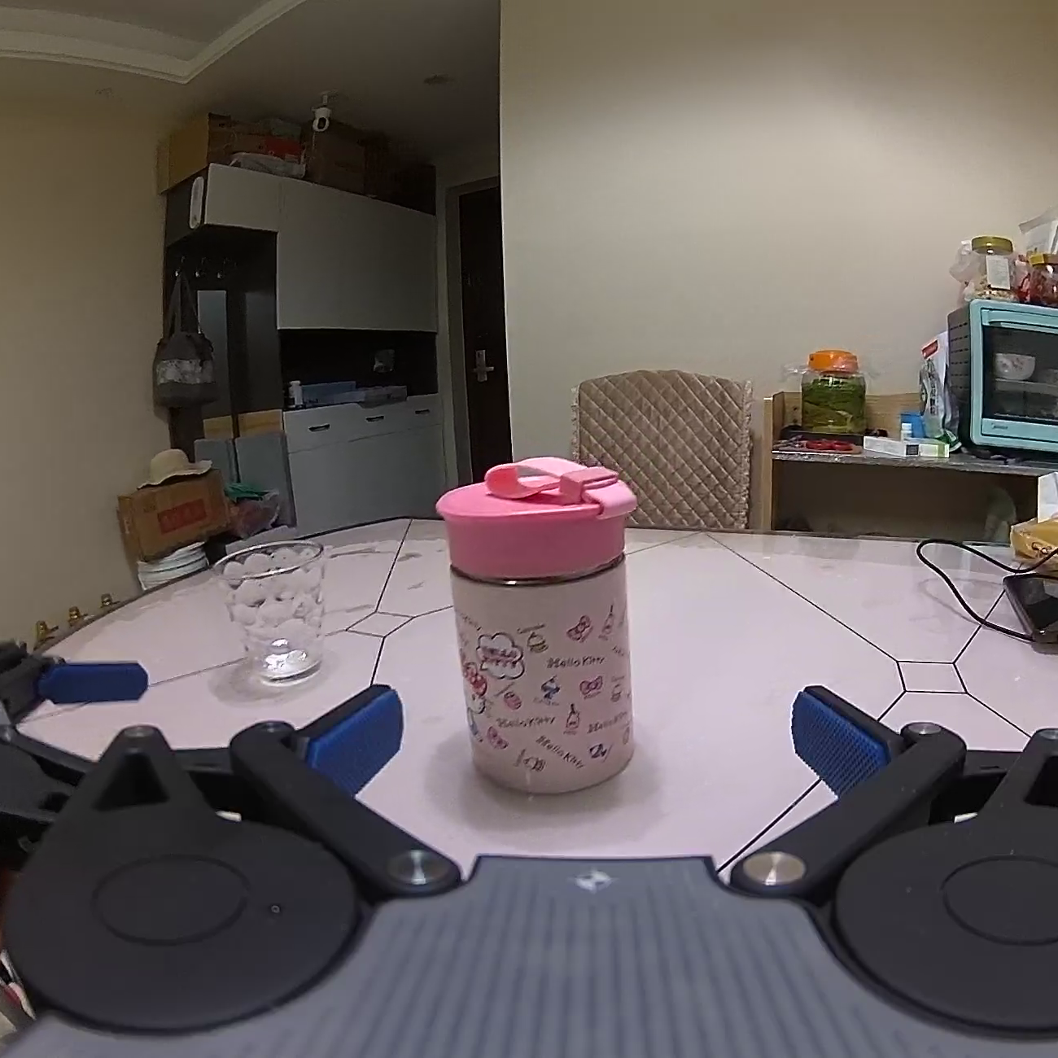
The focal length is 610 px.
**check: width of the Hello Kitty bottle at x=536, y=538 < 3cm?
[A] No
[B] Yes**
A

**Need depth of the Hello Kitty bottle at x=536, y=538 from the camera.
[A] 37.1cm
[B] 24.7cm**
B

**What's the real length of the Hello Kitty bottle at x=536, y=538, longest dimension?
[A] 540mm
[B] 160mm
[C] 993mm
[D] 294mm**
B

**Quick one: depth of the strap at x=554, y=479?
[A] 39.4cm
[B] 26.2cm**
B

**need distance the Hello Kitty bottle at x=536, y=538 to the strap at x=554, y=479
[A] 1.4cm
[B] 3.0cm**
B

